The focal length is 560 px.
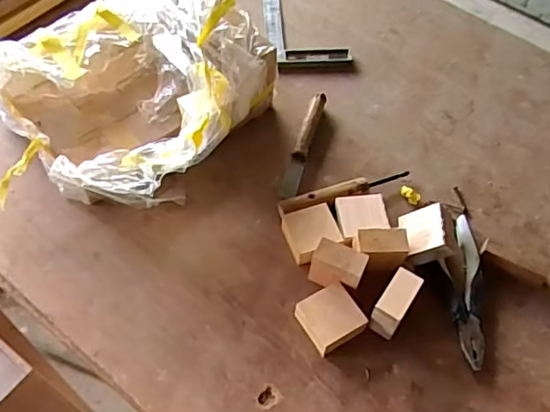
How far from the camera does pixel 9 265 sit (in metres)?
0.674

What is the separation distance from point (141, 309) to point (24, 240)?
0.585 ft

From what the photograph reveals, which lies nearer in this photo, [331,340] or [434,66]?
[331,340]

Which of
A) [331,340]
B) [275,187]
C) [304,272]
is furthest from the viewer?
[275,187]

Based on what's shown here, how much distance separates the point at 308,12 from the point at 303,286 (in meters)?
0.503

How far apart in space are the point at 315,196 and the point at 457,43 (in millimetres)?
379

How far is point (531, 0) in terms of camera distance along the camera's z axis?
1841 millimetres

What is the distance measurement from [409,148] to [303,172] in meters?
0.158

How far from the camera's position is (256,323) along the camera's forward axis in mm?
652

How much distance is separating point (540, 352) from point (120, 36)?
66.0cm

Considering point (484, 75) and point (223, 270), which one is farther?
point (484, 75)

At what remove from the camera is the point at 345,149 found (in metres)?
0.796

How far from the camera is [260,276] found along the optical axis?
685 mm

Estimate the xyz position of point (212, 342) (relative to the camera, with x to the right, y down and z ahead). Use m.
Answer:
(-0.072, 0.155, 0.637)

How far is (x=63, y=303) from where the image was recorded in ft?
2.145

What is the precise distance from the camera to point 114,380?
60.3 cm

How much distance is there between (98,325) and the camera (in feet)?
2.099

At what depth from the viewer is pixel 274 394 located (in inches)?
23.99

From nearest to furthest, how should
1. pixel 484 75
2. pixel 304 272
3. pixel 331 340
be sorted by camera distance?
pixel 331 340
pixel 304 272
pixel 484 75

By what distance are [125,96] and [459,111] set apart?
1.596 ft

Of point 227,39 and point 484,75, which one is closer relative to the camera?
point 227,39

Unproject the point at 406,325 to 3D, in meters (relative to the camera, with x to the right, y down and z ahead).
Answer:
(0.156, 0.141, 0.659)

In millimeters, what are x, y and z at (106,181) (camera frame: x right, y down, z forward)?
(-198, -29, 657)
